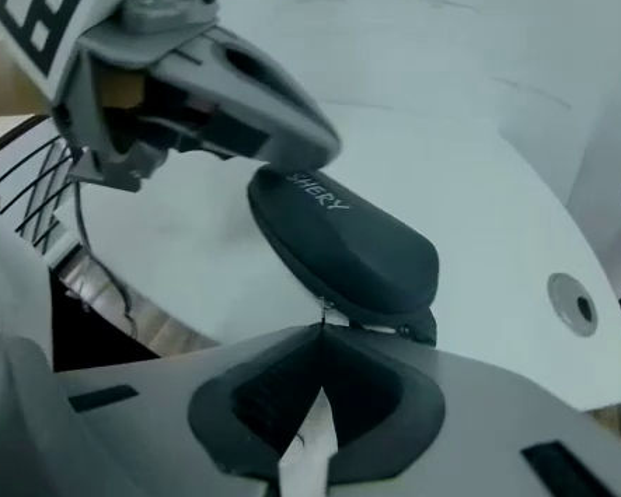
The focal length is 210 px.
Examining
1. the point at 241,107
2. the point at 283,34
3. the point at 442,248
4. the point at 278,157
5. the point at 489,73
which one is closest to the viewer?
the point at 241,107

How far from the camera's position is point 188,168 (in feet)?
1.01

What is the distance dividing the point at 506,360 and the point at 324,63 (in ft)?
2.17

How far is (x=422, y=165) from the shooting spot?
264 millimetres

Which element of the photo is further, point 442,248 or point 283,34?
point 283,34

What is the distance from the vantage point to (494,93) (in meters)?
0.32

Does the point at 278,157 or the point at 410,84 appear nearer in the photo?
the point at 278,157

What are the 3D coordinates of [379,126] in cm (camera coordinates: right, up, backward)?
(13.9, 24.9, -37.4)

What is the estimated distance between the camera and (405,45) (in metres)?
0.33

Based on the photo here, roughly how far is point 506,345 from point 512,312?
28 mm

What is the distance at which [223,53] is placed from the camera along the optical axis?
7.8cm

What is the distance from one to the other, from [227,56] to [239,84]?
0.153ft

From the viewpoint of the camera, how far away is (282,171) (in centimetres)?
11.4

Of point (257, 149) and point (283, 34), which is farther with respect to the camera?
point (283, 34)

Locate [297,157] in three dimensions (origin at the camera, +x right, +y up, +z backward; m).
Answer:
(-0.007, 0.048, -0.105)

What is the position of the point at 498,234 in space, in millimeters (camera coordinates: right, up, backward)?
(192, 10, -170)

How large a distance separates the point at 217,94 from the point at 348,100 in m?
0.56

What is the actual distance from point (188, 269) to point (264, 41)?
2.096 ft

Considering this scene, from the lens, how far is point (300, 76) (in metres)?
0.47

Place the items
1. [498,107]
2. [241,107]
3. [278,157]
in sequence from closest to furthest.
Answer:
1. [241,107]
2. [278,157]
3. [498,107]

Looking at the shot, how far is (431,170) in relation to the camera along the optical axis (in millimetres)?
257

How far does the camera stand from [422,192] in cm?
22.3

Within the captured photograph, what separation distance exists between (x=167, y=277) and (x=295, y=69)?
23.49 inches
